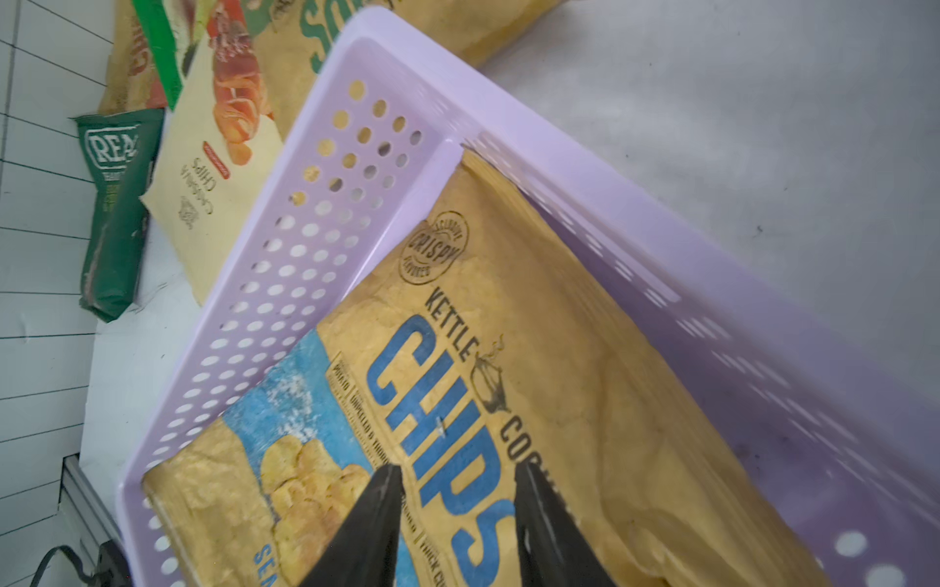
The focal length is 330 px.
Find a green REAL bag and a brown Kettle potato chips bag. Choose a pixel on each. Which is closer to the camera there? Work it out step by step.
Green REAL bag: at (119, 139), depth ≈ 45.9 cm
Brown Kettle potato chips bag: at (478, 363), depth ≈ 15.0 cm
Compare the depths: 15.0 < 45.9
Closer: brown Kettle potato chips bag
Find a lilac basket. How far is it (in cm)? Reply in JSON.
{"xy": [765, 357], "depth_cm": 8.0}
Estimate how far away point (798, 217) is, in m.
0.130
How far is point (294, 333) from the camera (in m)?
0.229
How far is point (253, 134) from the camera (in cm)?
29.3
